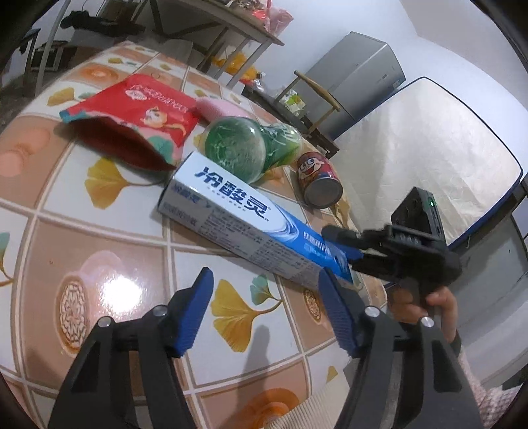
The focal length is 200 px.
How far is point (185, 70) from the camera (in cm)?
37.7
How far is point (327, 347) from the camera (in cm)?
17.2
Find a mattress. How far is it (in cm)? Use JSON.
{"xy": [429, 158], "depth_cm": 121.6}
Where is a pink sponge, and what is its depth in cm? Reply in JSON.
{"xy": [217, 110], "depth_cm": 24.7}
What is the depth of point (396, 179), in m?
1.404
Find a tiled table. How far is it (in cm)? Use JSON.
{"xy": [98, 238], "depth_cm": 9.5}
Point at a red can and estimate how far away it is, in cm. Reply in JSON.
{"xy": [318, 181], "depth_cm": 29.5}
